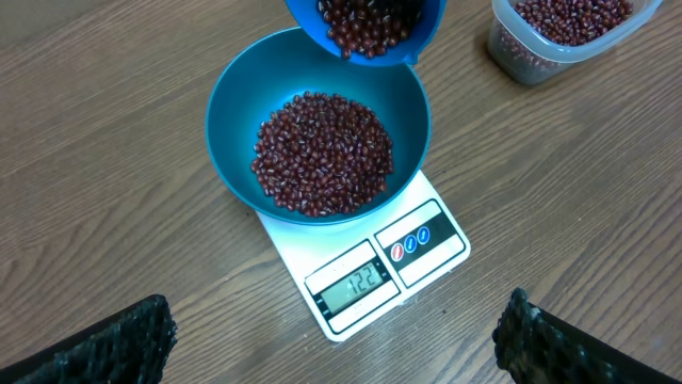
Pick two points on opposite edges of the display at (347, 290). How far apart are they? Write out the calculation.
Actual span ≈ 5.2 cm
Opposite edges: (326, 304), (376, 272)
Apparent span = √((376 - 326)² + (304 - 272)²) = 59 px
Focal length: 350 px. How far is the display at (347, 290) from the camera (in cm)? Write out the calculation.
Depth = focal length · actual span / apparent span = 350 · 5.2 / 59 = 30.8 cm
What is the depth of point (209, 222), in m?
0.339
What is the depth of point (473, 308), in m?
0.314
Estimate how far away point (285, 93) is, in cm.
32.7
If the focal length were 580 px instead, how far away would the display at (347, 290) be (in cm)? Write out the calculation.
Depth = focal length · actual span / apparent span = 580 · 5.2 / 59 = 51.1 cm
